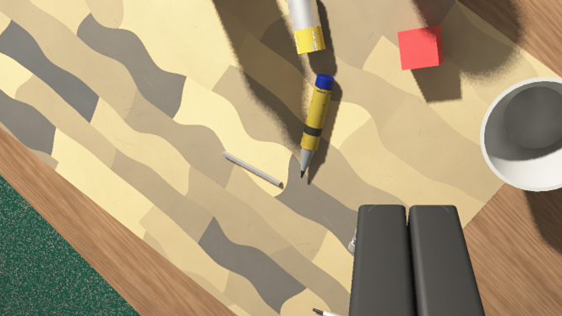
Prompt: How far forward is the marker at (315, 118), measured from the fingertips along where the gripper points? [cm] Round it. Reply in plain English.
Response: The fingertips would draw level with the marker at (315, 118) after a forward move of 32 centimeters.

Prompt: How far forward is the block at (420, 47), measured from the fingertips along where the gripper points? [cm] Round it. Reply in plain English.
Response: The fingertips would draw level with the block at (420, 47) after a forward move of 31 centimeters.

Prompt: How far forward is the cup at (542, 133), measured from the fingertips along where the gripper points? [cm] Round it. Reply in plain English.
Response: The fingertips would draw level with the cup at (542, 133) after a forward move of 28 centimeters.

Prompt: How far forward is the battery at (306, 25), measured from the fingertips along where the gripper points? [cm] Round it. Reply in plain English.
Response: The fingertips would draw level with the battery at (306, 25) after a forward move of 35 centimeters.

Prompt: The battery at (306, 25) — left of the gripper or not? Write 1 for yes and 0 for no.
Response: 1

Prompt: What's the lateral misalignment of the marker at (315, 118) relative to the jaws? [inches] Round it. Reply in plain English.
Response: Compared with the fingertips, the marker at (315, 118) sits off to the side by 2 inches to the left.

